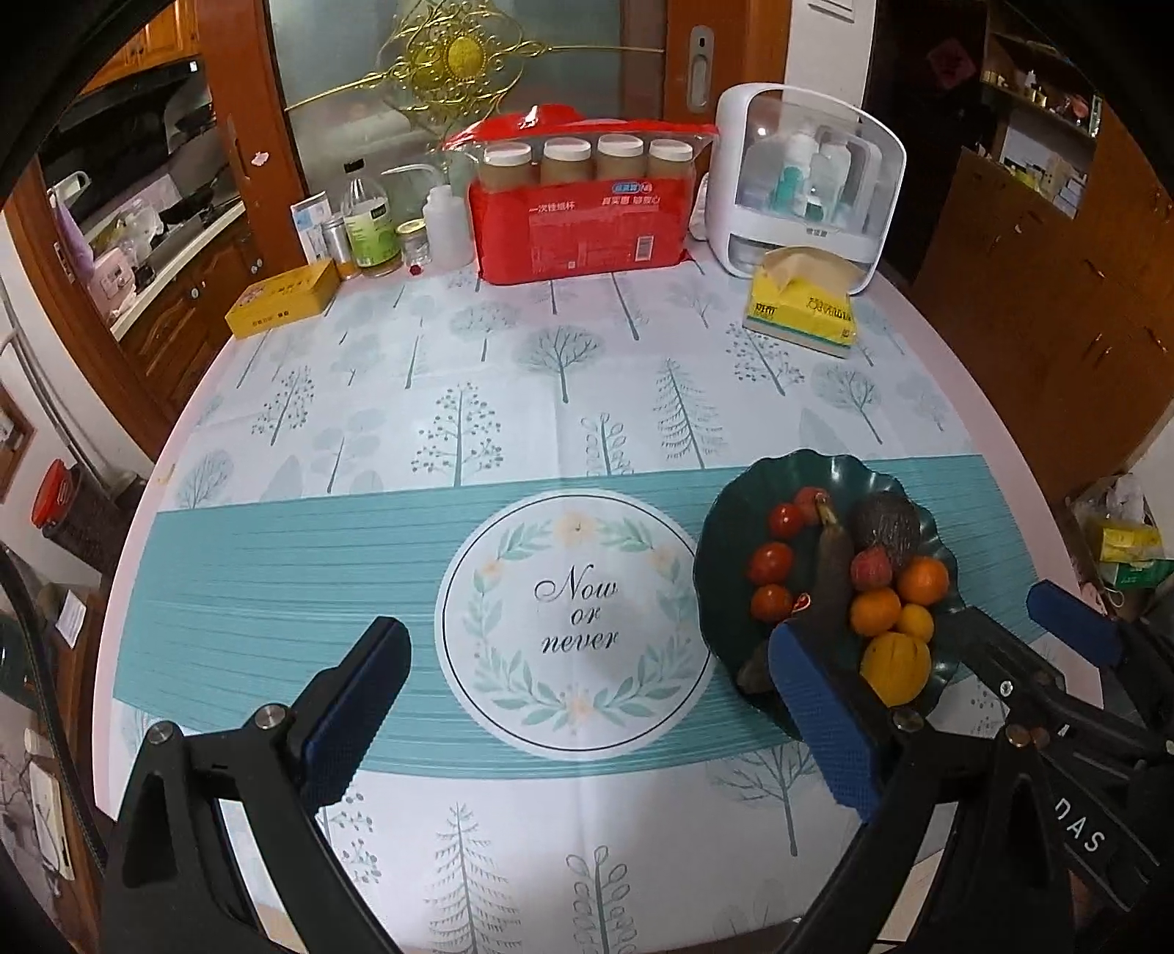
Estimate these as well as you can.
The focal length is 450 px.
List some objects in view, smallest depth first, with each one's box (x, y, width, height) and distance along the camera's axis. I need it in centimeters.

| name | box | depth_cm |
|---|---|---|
| yellow fruit | [860, 632, 71, 75] | 22.2 |
| yellow fruit | [850, 587, 51, 50] | 25.5 |
| yellow fruit | [893, 603, 41, 40] | 25.7 |
| orange citrus fruit | [896, 556, 53, 50] | 26.2 |
| dark avocado | [848, 491, 73, 84] | 27.5 |
| red tomato | [751, 584, 42, 40] | 27.6 |
| red tomato | [746, 542, 48, 44] | 28.9 |
| red tomato | [768, 503, 38, 37] | 31.3 |
| dark green scalloped plate | [693, 449, 272, 289] | 32.0 |
| red tomato | [794, 486, 33, 40] | 32.0 |
| red paper cup package | [445, 105, 272, 180] | 43.0 |
| yellow tissue pack | [743, 248, 117, 109] | 43.6 |
| white plastic bottle | [771, 125, 48, 91] | 45.9 |
| white storage box | [705, 84, 201, 210] | 46.0 |
| white plastic bottle | [341, 159, 58, 109] | 49.7 |
| yellow cardboard box | [226, 259, 114, 79] | 50.5 |
| white plastic bottle | [423, 184, 52, 88] | 51.2 |
| clear bottle green label | [344, 200, 55, 67] | 51.4 |

